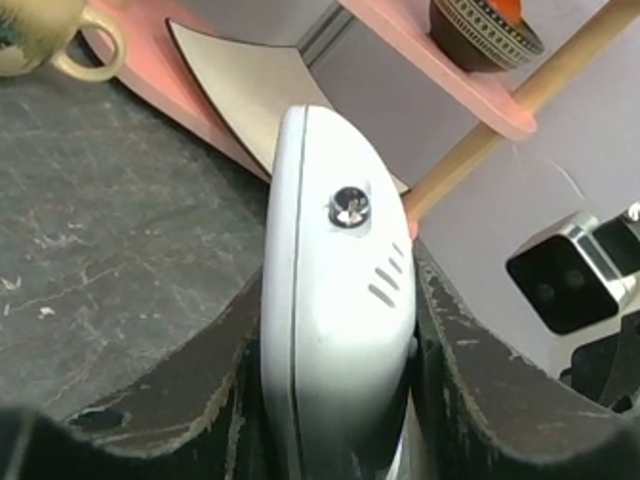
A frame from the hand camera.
[request] what is distance of the spot at <124, 107> to the camera
[mm]
[reply] Around 615 millimetres.
[request] Determine the distance from the spot at <637, 117> to the spot at <61, 6>. [mm]
[reply] Around 565 millimetres.
[request] Please tell me the depth of the spot at <100, 282> as seen from the camera. [mm]
[reply] Around 472 millimetres.
[request] Report the point-to-point distance between the spot at <522, 221> and the spot at <280, 145>. [mm]
[reply] Around 752 millimetres.
[request] Length of the straight line joining the spot at <100, 282> and the spot at <124, 107>? [mm]
[reply] Around 198 millimetres.
[request] Please tell me the depth of the spot at <362, 166> as seen from the camera. [mm]
[reply] Around 101 millimetres.
[request] I'd like the distance from the camera to the spot at <280, 145>. [mm]
[reply] Around 104 millimetres.
[request] How much further from the camera does the spot at <637, 117> appear to be than the spot at <61, 6>? [mm]
[reply] Around 265 millimetres.
